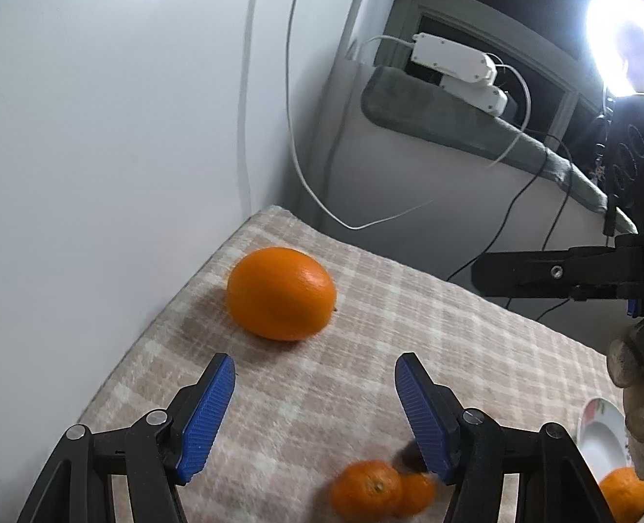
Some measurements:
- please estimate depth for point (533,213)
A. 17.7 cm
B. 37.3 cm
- B. 37.3 cm
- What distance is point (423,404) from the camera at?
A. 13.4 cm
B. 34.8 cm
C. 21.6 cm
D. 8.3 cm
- D. 8.3 cm
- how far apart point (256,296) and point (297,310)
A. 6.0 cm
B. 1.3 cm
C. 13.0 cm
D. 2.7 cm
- D. 2.7 cm
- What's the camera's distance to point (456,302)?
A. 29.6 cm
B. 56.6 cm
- A. 29.6 cm
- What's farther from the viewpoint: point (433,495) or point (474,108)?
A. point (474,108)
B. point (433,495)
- A. point (474,108)
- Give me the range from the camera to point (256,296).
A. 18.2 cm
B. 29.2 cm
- A. 18.2 cm
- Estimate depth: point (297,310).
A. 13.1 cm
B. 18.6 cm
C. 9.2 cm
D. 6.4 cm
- B. 18.6 cm
